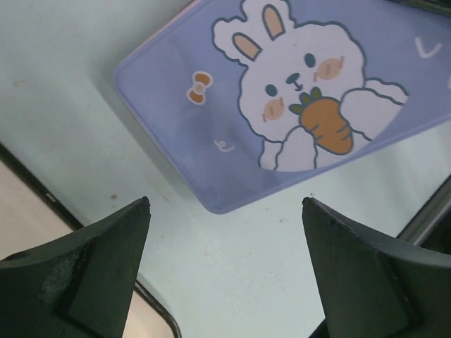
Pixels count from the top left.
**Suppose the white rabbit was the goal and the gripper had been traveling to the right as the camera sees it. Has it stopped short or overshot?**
Stopped short

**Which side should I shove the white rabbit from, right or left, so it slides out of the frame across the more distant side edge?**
Right

